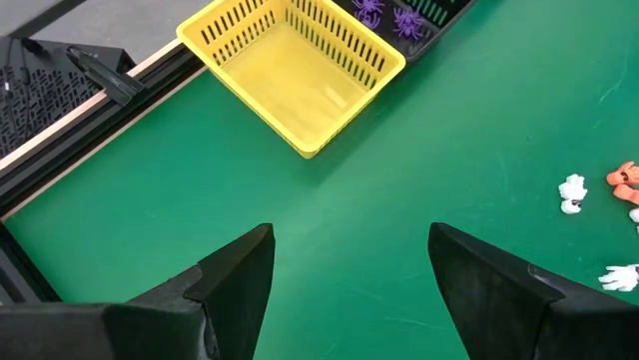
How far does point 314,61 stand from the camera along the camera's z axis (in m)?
0.31

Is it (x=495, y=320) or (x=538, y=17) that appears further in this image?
(x=538, y=17)

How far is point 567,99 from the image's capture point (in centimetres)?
31.3

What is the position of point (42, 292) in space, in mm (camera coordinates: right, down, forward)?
(-205, 79, 234)

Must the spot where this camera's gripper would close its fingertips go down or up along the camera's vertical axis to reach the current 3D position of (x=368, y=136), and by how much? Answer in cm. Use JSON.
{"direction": "up", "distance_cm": 6.2}

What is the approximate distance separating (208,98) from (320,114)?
105mm

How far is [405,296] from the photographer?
249 millimetres

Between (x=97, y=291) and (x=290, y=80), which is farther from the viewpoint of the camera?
(x=290, y=80)

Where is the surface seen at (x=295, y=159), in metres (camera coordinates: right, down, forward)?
(-0.024, -0.021, 0.282)

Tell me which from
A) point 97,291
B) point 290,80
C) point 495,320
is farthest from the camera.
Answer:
point 290,80

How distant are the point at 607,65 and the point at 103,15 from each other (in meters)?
1.51

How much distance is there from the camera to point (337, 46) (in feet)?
0.94

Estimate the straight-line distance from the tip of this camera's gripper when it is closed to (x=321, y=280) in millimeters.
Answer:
153

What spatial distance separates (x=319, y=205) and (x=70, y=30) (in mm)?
1413

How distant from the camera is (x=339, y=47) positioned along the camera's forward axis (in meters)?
0.29

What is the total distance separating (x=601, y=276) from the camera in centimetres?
25.8

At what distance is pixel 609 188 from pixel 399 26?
0.800 ft

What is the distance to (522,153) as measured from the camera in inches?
11.50

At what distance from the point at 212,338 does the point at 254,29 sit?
29.2 cm

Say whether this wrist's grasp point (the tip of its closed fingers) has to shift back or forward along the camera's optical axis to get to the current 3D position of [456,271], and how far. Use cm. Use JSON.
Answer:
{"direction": "back", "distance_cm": 2.2}

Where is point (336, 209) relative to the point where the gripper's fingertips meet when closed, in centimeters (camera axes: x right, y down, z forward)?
(0.2, 0.2, 16.0)

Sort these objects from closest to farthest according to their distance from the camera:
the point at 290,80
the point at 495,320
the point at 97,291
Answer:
the point at 495,320
the point at 97,291
the point at 290,80

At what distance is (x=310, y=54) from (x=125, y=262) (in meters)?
0.24

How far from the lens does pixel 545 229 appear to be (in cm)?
26.9

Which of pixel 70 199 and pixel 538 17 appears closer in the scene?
pixel 70 199

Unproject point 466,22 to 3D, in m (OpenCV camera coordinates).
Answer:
(0.152, -0.170, 0.338)

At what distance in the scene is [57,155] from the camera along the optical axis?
260 mm
